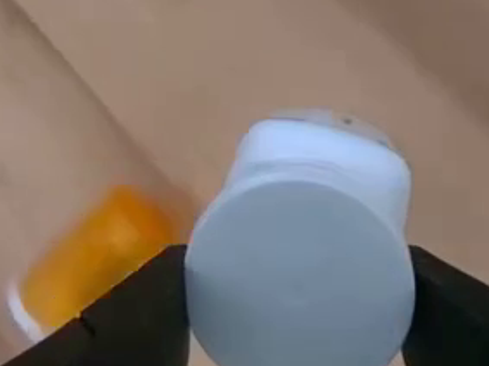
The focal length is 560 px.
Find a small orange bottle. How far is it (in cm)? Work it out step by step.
Position in the image: (123, 233)
Endpoints: (13, 315), (155, 205)
Apparent size = √((155 − 13)² + (315 − 205)²) = 180 px
Real size ≈ 7.5 cm
Distance = focal length × real size / apparent size = 560 × 7.5 / 180 = 23.3 cm
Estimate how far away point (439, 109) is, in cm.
22.7
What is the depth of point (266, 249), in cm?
9.2
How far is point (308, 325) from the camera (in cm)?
9.2
